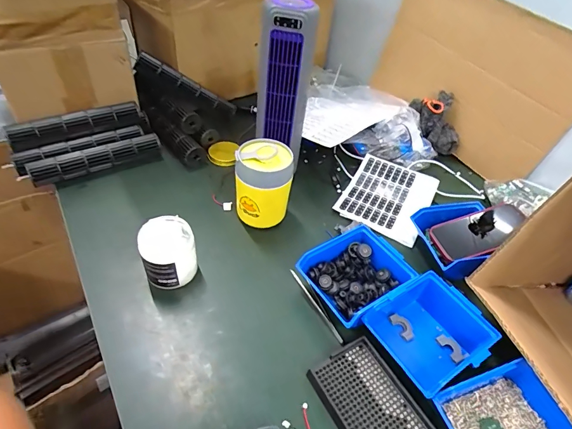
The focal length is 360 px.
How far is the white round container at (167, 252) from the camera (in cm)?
51.5
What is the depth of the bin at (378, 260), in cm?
52.2
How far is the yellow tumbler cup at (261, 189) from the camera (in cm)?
59.6
